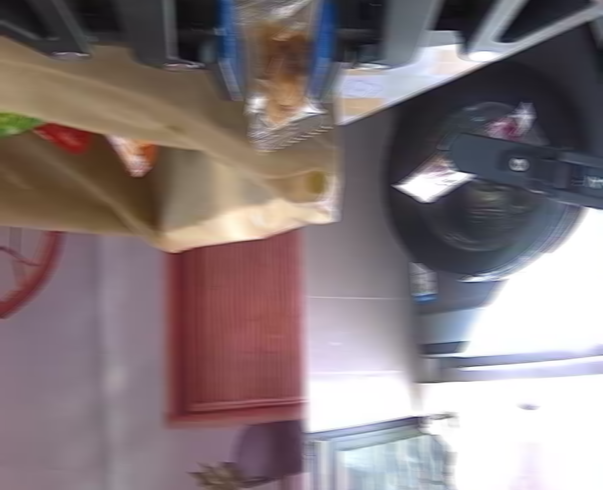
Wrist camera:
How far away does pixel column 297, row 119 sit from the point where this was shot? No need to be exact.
14 cm.
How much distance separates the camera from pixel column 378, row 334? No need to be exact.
119 cm.
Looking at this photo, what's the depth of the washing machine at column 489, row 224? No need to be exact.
108 cm.
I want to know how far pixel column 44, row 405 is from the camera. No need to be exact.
52 cm.
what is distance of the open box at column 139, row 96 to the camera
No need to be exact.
17 cm.
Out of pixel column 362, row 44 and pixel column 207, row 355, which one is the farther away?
Pixel column 207, row 355.
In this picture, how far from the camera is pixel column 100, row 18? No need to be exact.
8 cm.
